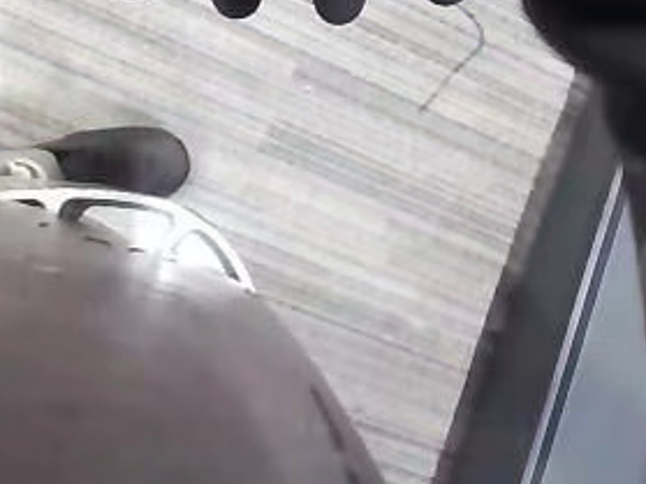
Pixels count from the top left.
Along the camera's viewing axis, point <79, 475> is 9.4cm out.
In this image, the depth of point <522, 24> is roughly 63.1cm.
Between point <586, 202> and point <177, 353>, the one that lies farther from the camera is point <586, 202>.
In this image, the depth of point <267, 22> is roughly 57.8cm.
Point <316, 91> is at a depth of 59.3cm.
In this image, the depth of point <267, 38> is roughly 57.9cm.
